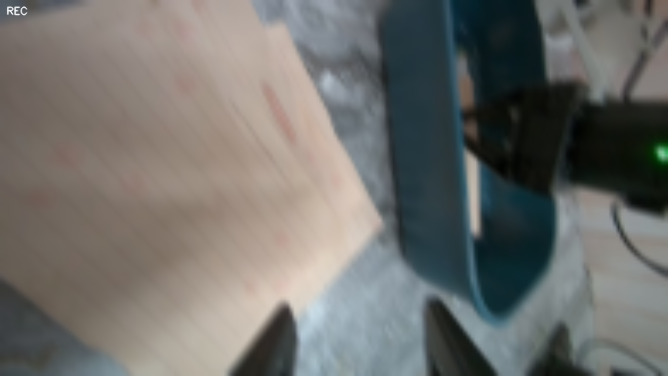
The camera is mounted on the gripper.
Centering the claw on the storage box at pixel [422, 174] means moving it 0.04 metres right and 0.00 metres up.
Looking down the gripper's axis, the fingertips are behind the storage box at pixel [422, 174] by 0.09 metres.
